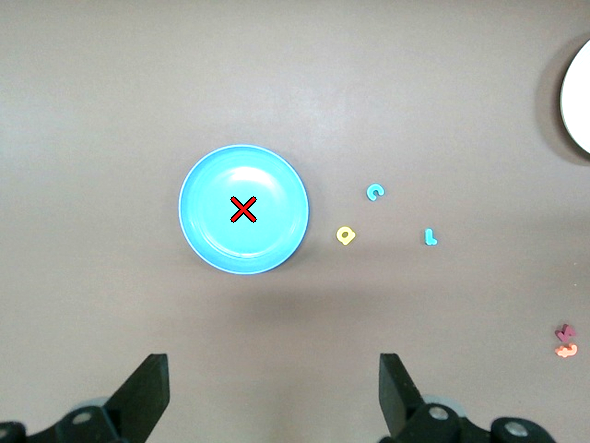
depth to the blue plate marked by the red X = 560 mm
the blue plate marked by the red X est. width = 200 mm
